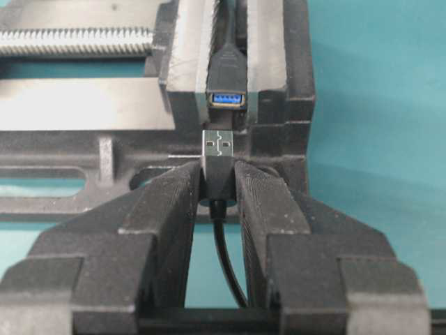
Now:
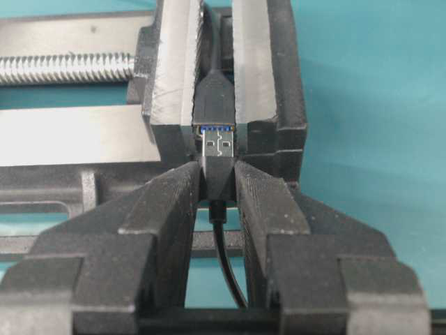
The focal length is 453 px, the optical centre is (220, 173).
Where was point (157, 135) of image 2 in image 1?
[173, 102]
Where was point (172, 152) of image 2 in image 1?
[187, 119]
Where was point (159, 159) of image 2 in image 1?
[173, 127]
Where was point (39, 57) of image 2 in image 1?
[63, 30]
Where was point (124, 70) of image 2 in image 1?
[143, 44]
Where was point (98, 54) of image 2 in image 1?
[119, 28]
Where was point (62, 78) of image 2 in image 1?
[84, 50]
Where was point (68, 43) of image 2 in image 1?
[90, 19]
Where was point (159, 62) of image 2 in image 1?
[176, 35]
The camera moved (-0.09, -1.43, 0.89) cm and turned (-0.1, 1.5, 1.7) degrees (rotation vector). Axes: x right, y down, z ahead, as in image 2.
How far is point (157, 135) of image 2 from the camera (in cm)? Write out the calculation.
Same point in image 1: (173, 102)
Lens distortion: small
Corrected for the turn = (173, 102) rotated by (0.1, -1.5, -1.7) degrees = (159, 103)
Parallax in y = 103 − 135 = -32 px
Pixels from centre = 103 − 173 = -70 px
Depth = (focal length × move down − pixels from centre × move ahead) / parallax = (453 × (-1.43) − (-70) × 0.89) / (-32) = (-647.79 − (-62.3)) / (-32) = -585.49 / (-32) = 18.3 cm
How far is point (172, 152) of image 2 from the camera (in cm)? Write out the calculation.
Same point in image 1: (187, 119)
Lens distortion: small
Corrected for the turn = (187, 119) rotated by (0.1, -1.5, -1.7) degrees = (173, 119)
Parallax in y = 119 − 152 = -33 px
Pixels from centre = 119 − 173 = -54 px
Depth = (focal length × move down − pixels from centre × move ahead) / parallax = (453 × (-1.43) − (-54) × 0.89) / (-33) = (-647.79 − (-48.06)) / (-33) = -599.73 / (-33) = 18.2 cm
